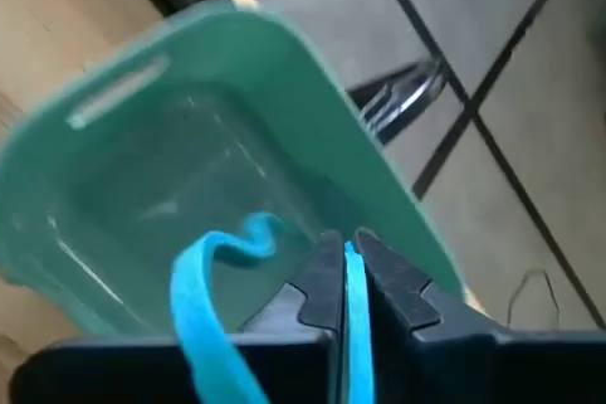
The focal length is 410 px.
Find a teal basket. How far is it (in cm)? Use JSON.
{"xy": [208, 132], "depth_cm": 16.8}
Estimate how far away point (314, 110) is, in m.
0.147
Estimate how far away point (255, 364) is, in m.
0.034
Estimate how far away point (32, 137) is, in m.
0.093
